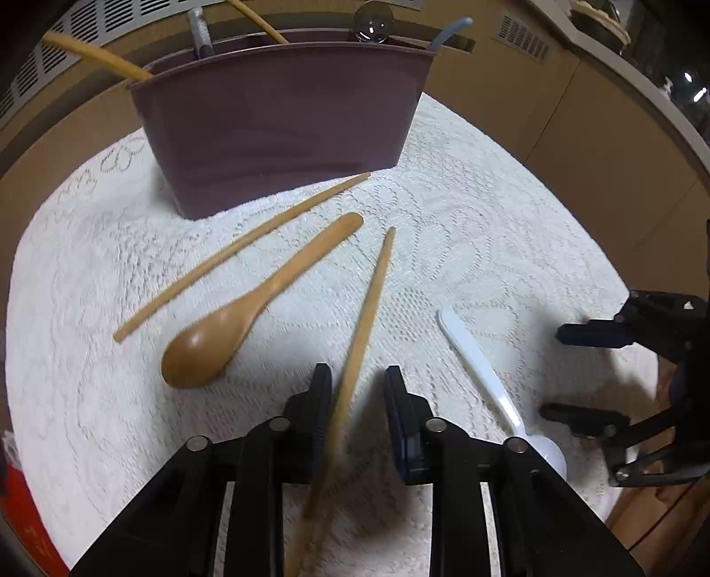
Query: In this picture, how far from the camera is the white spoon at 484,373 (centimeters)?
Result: 13.6 centimeters
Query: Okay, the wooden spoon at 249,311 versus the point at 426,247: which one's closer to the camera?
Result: the wooden spoon at 249,311
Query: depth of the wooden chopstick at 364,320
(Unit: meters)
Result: 0.140 meters
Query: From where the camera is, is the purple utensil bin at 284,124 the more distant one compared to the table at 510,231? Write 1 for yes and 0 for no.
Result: 0
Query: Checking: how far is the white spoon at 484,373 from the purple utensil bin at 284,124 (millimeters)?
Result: 181 millimeters
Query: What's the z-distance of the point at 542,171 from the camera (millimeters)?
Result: 634 millimeters
